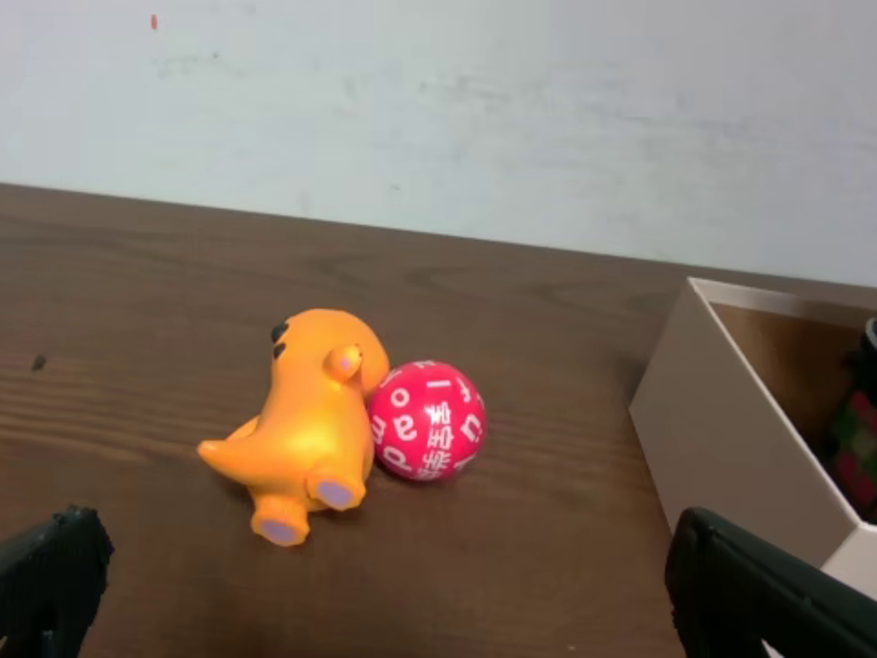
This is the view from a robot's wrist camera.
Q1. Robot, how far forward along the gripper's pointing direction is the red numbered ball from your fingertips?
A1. 174 millimeters

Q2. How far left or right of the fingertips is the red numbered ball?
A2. right by 25 millimeters

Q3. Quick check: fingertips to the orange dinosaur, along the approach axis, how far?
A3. 135 millimeters

